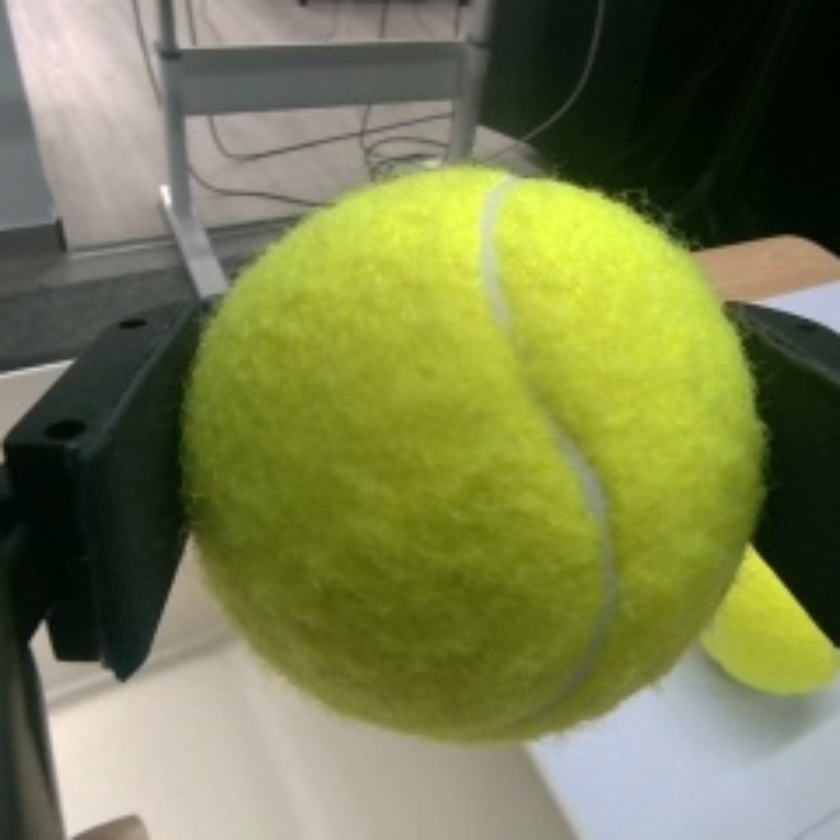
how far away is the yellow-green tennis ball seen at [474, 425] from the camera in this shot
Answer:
0.074 meters
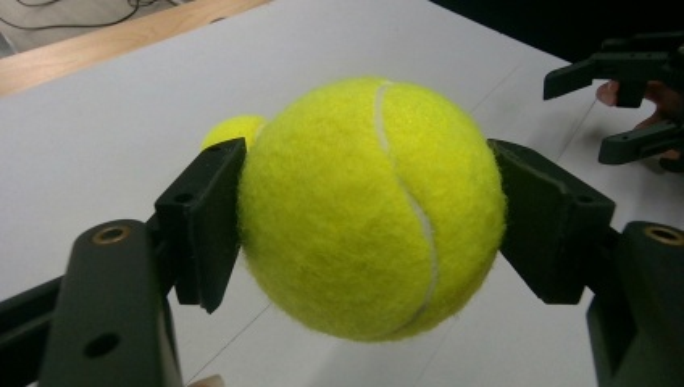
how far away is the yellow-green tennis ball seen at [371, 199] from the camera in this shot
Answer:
0.074 meters
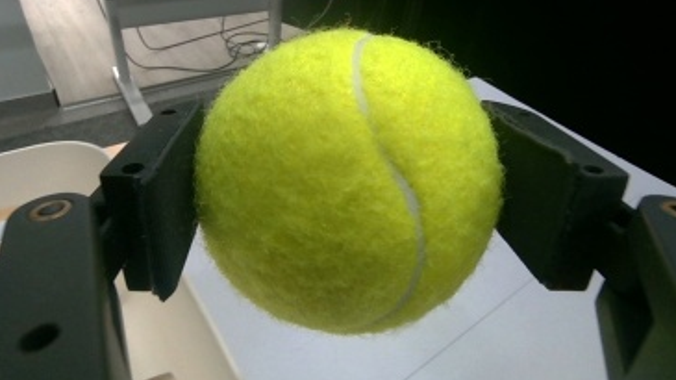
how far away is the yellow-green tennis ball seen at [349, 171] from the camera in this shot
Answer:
0.075 meters
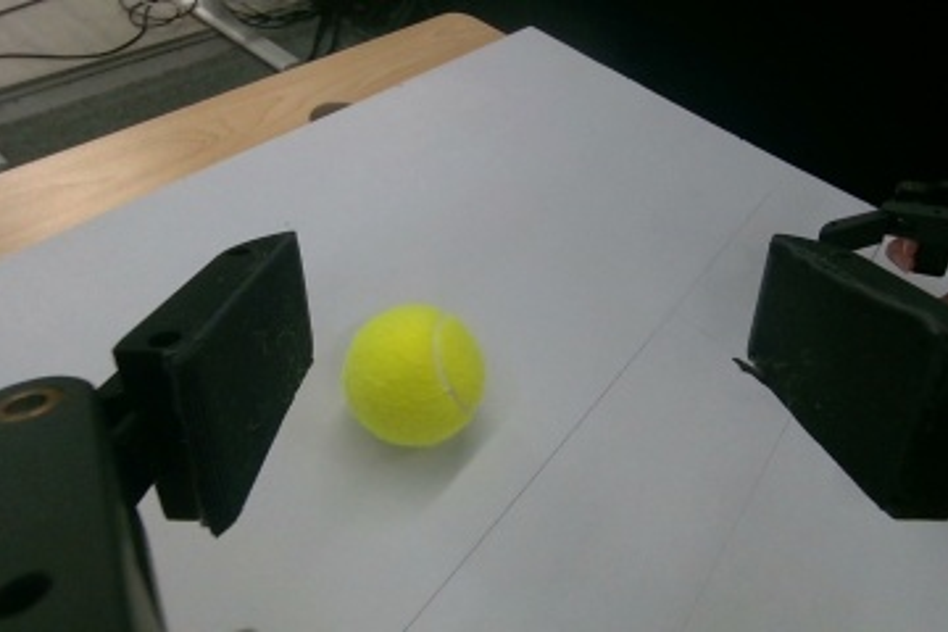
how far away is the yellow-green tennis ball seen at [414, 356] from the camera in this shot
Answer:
0.245 meters
